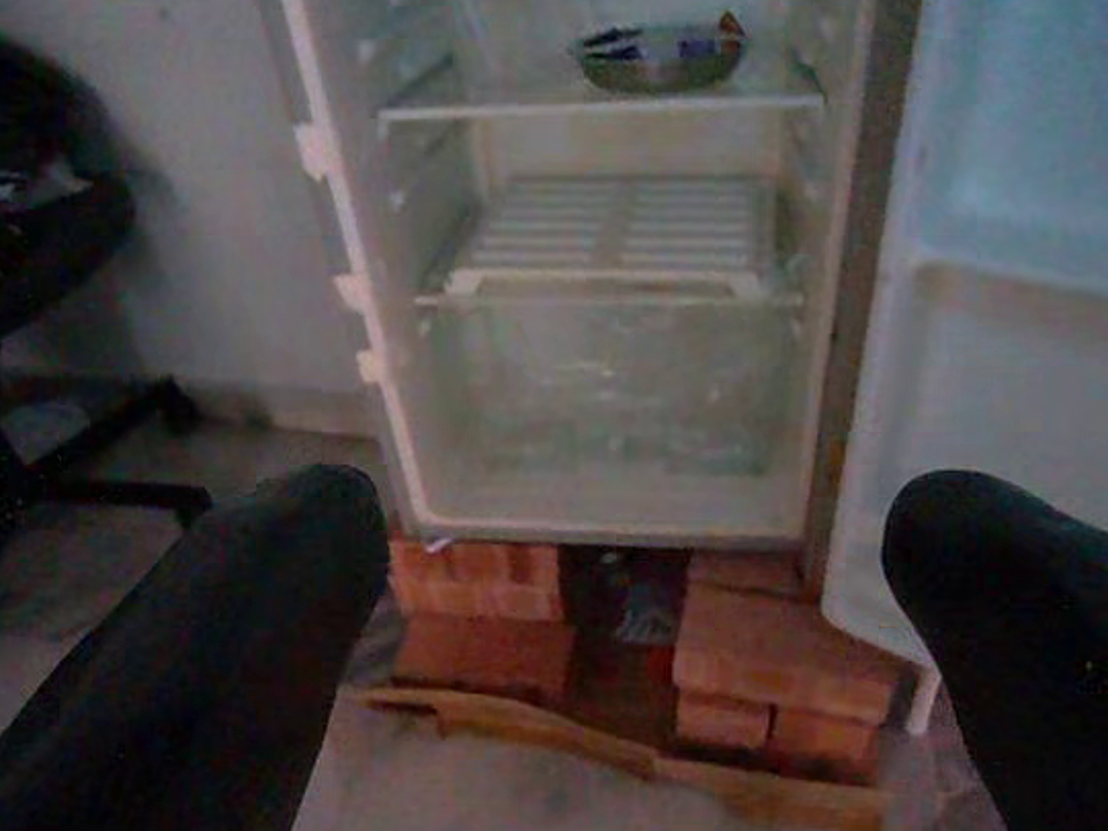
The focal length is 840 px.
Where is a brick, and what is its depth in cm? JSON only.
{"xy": [717, 721], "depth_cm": 84.8}
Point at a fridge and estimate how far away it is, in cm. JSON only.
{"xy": [594, 279], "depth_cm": 79.5}
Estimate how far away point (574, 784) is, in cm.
91.0
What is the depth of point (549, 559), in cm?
93.1
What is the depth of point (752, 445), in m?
0.90
